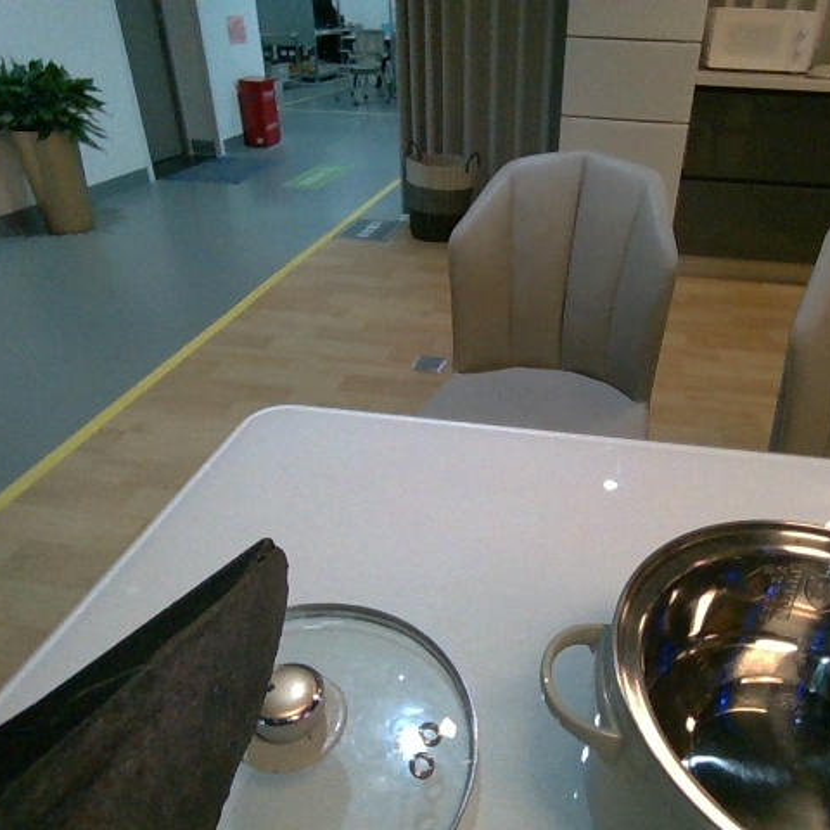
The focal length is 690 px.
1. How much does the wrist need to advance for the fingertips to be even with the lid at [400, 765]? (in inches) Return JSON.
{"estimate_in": 7.8}
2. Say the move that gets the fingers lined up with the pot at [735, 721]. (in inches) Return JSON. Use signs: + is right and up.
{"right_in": 5.3, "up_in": -11.9}
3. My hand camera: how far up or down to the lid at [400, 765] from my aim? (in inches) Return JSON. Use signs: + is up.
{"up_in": -13.5}
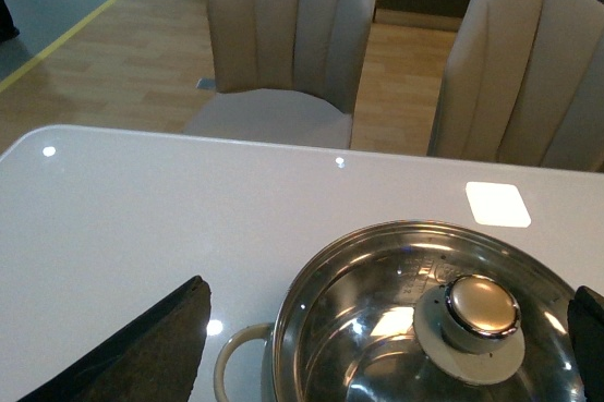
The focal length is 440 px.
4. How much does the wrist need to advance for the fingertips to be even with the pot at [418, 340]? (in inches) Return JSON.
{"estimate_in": 4.2}
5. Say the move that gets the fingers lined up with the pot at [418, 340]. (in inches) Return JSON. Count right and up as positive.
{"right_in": 1.3, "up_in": -5.1}
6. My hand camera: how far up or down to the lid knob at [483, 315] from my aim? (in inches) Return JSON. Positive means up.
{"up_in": -4.2}
